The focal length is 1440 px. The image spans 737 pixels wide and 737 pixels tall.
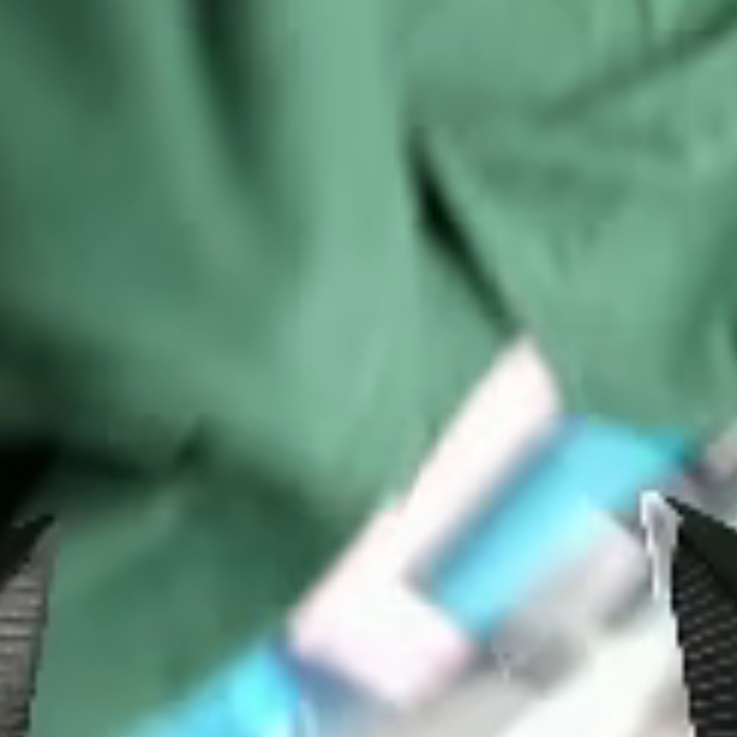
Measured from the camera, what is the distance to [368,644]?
435mm

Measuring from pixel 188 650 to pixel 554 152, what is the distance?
176 mm

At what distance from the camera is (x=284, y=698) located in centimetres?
41.2

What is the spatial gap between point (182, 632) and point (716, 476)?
291 mm

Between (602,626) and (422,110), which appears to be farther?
(602,626)

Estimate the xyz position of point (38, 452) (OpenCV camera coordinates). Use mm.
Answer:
(-69, 18, 302)

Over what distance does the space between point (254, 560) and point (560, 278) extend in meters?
0.144

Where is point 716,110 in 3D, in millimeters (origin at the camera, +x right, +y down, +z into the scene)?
(113, -84, 469)

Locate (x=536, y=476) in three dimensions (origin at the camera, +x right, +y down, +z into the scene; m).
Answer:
(0.055, 0.036, 0.478)

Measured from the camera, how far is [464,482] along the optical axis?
1.463 ft

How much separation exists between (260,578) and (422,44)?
142mm

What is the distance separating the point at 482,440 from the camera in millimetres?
447

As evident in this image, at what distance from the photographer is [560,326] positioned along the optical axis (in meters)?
0.451

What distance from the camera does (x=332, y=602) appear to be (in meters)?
0.415

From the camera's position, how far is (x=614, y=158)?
1.437 ft

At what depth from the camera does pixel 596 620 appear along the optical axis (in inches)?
20.95

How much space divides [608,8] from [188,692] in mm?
225

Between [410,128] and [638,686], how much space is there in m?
0.286

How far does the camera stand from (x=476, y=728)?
0.488 meters
